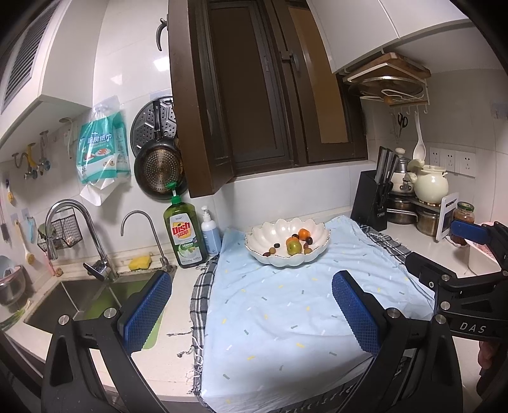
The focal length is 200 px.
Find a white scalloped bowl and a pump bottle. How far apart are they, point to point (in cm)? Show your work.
White scalloped bowl: at (317, 229), depth ≈ 67.1 cm
Pump bottle: at (210, 230), depth ≈ 67.3 cm
Gap in the image plane ≈ 38.1 cm
Depth gap = 67.3 − 67.1 = 0.2 cm
Straight-line distance = √(gap in the image plane² + depth gap²) = √(38.1² + 0.2²) = 38.1 cm
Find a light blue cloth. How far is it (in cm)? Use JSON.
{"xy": [279, 305], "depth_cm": 42.6}
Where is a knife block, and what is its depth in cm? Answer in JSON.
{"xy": [373, 197], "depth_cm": 62.2}
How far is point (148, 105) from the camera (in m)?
0.562
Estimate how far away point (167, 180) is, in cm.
61.8
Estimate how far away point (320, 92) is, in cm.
72.3
